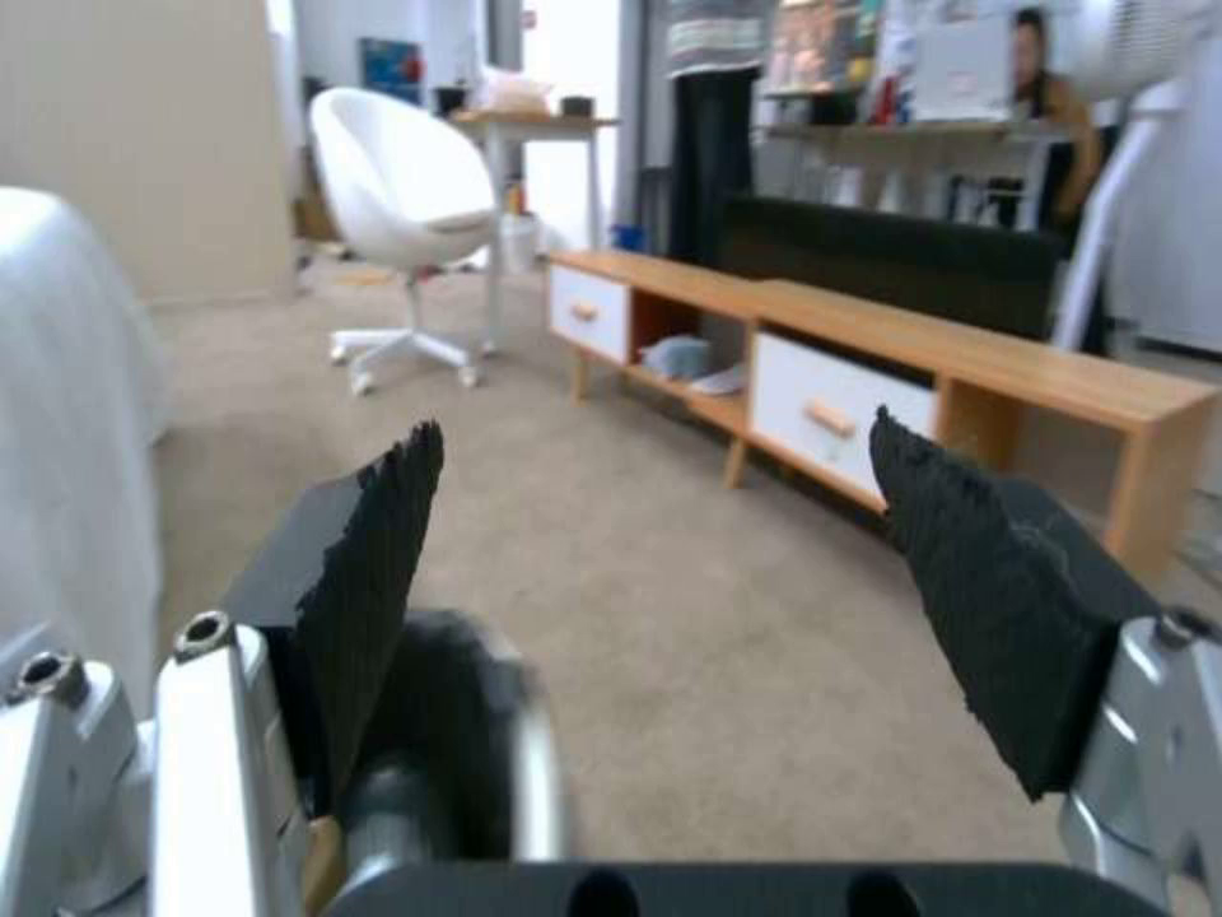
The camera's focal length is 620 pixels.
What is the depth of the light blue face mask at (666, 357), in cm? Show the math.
True size ~ 19.9 cm
Opposite edges: (642, 357), (709, 357)
Size in pixels = 709 - 642 = 67 px
Distance = focal length * true size / size in pixels = 620 * 19.9 / 67 = 184.1 cm
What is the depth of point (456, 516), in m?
1.493
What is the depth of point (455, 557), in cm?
134.7
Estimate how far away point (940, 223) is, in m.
1.444
